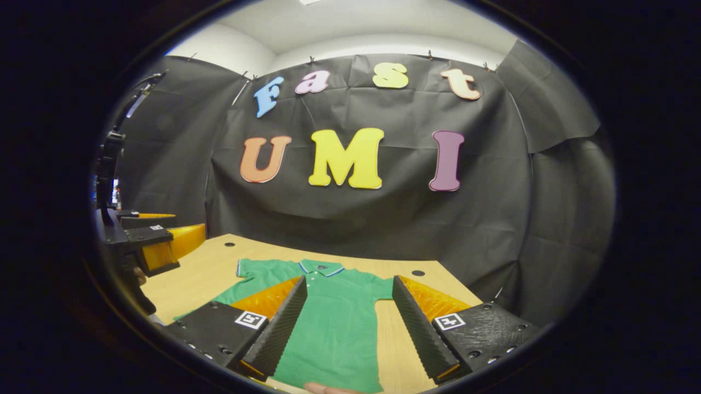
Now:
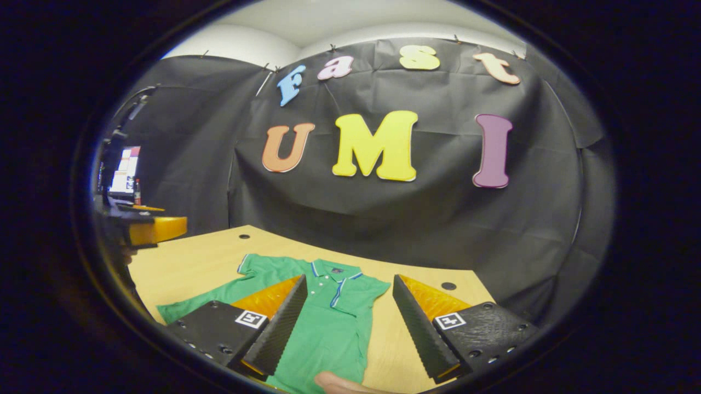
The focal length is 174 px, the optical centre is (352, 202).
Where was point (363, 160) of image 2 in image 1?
[337, 171]
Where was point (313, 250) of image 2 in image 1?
[295, 252]
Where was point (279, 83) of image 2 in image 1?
[256, 93]
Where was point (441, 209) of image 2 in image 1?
[403, 211]
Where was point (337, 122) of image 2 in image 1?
[313, 137]
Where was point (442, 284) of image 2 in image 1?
[412, 272]
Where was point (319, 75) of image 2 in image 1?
[296, 89]
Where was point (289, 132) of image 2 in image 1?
[267, 144]
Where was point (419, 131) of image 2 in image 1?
[384, 146]
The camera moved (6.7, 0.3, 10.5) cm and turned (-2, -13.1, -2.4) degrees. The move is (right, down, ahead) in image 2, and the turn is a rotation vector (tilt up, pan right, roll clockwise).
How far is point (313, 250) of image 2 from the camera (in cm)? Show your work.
Match in image 1: (295, 252)
Lens distortion: too large to triangulate
Depth by eye ≈ 67.8 cm
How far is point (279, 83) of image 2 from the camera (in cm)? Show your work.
Match in image 1: (256, 93)
Lens distortion: too large to triangulate
Depth by eye ≈ 87.5 cm
